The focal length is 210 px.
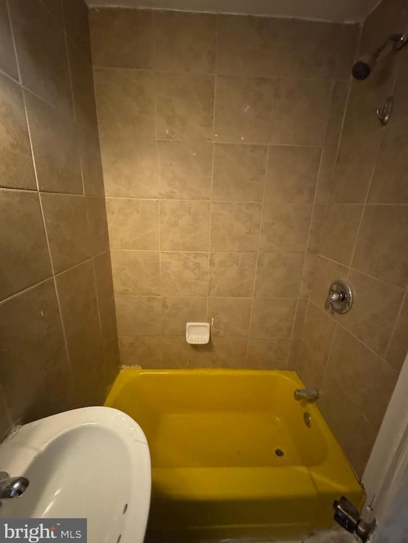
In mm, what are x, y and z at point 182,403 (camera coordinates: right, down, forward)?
(-135, 825, 1292)

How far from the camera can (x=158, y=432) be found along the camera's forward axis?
3.94ft

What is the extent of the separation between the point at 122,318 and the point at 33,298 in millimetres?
649

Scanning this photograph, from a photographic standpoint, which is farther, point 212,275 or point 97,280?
point 212,275

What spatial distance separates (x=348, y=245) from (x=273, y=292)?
42 cm

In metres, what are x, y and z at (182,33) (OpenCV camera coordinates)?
(-0.09, -0.98, 0.86)

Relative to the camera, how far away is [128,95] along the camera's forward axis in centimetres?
91

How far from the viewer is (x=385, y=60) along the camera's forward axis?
736 mm

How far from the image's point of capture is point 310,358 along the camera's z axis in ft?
3.69

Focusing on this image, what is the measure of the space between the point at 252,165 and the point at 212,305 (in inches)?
29.5

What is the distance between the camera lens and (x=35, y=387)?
0.58 meters

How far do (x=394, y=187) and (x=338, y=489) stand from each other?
1.08 meters

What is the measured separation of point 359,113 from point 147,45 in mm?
928

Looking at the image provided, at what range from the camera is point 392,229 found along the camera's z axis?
0.69 m

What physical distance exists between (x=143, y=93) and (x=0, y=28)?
1.76ft

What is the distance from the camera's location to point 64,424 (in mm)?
538

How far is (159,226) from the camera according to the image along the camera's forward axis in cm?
106

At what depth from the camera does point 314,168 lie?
100 centimetres

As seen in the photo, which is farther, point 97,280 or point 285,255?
point 285,255

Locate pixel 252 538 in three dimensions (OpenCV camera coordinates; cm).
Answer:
(19, 104, 80)
